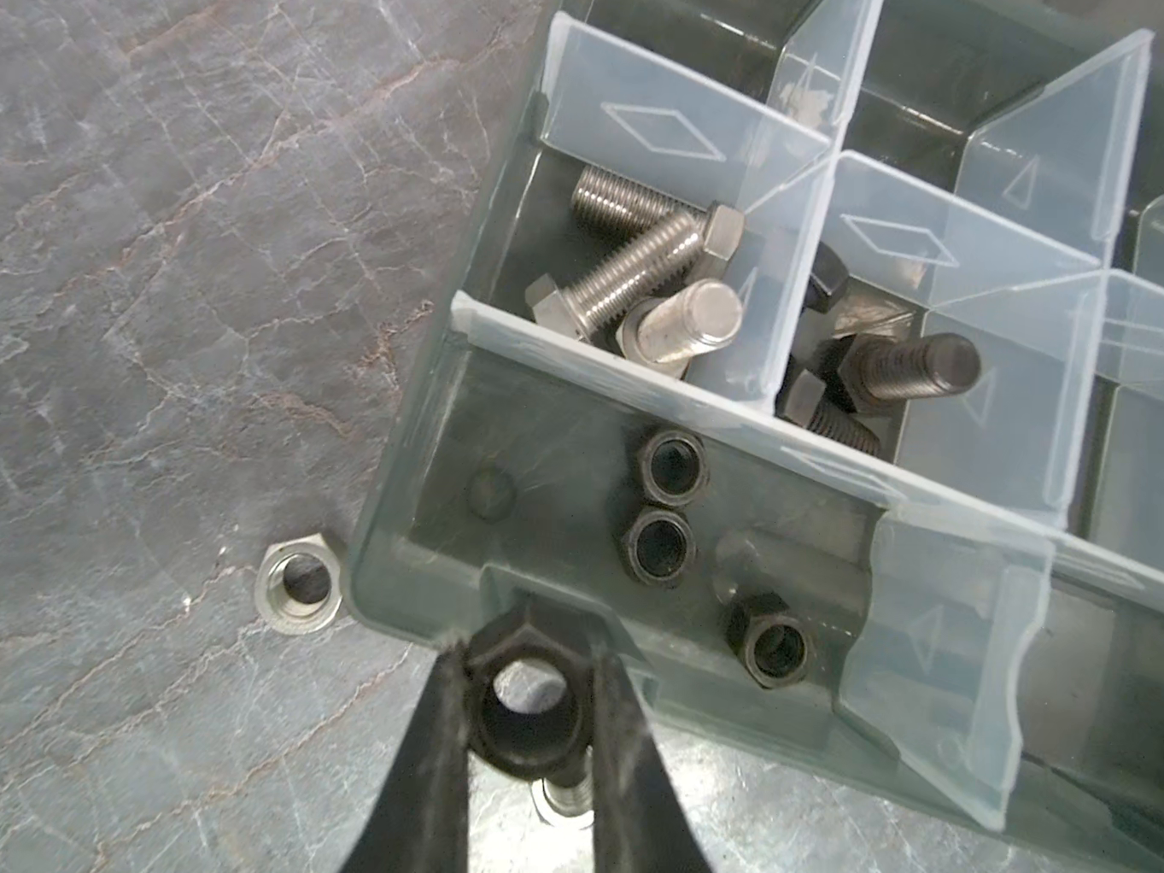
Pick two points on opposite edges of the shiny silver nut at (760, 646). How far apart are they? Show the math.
Physical size: about 1.9 cm
Opposite edges: (742, 663), (795, 616)
Size in pixels = sqrt((795 - 742)^2 + (663 - 616)^2) = 71 px
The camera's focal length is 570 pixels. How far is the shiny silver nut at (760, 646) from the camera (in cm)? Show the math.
Depth = focal length * physical size / size in pixels = 570 * 1.9 / 71 = 15.3 cm
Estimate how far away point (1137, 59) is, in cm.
14.7
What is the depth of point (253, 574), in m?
0.16
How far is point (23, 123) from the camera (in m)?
0.17
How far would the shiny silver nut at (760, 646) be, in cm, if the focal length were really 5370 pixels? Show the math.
Depth = focal length * physical size / size in pixels = 5370 * 1.9 / 71 = 143.7 cm
